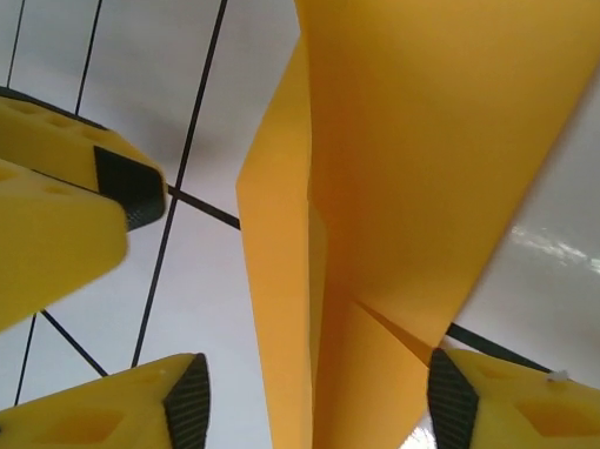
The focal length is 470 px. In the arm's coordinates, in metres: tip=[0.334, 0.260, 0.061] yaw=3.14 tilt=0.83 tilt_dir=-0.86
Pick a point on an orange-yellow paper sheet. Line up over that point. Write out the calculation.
Orange-yellow paper sheet: pixel (439, 71)
Going straight down, the gripper lands at: (418, 342)
Offset right in the image ≈ 0.012 m
Offset up in the image ≈ 0.076 m
Image right, in the arm's axes = (cos(yaw), sin(yaw)) = (cos(3.14), sin(3.14)) = (-1.000, 0.002)
Image up, in the arm's axes = (-sin(yaw), cos(yaw)) = (-0.002, -1.000)
Move = offset right * image right + offset up * image up = 0.012 * (-1.000, 0.002) + 0.076 * (-0.002, -1.000) = (-0.012, -0.076) m
Goal = tip + move = (0.334, 0.260) + (-0.012, -0.076) = (0.322, 0.184) m
Length of the move = sqrt((-0.012)^2 + (-0.076)^2) = 0.077 m
Already lined up (within 0.02 m)? 0.077 >= 0.02, so no
